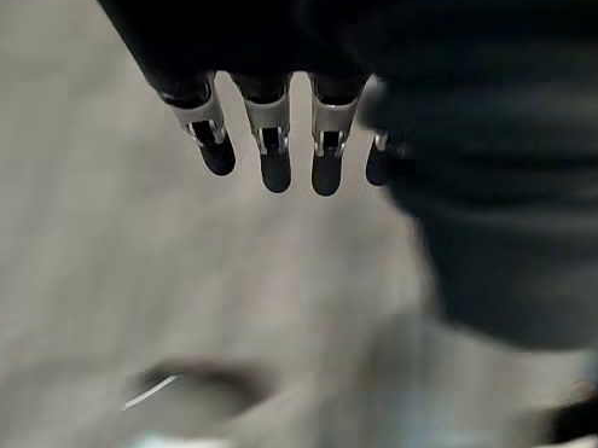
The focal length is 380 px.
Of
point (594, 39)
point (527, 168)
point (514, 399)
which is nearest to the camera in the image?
point (594, 39)

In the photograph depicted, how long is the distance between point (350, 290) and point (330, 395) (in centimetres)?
16.7

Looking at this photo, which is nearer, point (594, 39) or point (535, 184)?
point (594, 39)

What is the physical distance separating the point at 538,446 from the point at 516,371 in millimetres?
63

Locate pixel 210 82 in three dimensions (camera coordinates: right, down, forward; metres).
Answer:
(-0.026, -0.042, 0.114)

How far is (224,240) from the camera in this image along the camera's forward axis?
1.891ft

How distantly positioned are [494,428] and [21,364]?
0.53 metres

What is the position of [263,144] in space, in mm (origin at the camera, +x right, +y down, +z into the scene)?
(-14, -32, 153)

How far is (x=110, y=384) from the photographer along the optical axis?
49.3cm

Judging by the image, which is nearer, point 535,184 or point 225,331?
point 535,184

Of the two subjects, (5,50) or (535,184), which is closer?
(535,184)

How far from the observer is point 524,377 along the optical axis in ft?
0.45

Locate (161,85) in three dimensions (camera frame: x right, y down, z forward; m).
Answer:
(-0.036, -0.036, 0.101)

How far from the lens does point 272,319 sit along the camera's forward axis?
0.57m

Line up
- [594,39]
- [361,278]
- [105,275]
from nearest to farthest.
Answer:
[594,39], [105,275], [361,278]

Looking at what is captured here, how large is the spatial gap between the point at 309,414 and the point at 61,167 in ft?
1.64

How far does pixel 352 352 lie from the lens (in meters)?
0.60

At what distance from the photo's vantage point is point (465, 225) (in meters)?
0.09

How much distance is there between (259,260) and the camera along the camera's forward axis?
587 mm

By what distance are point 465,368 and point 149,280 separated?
1.560ft

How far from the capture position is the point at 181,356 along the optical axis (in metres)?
0.53

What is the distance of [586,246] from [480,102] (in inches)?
1.78

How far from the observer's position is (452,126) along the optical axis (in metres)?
0.07
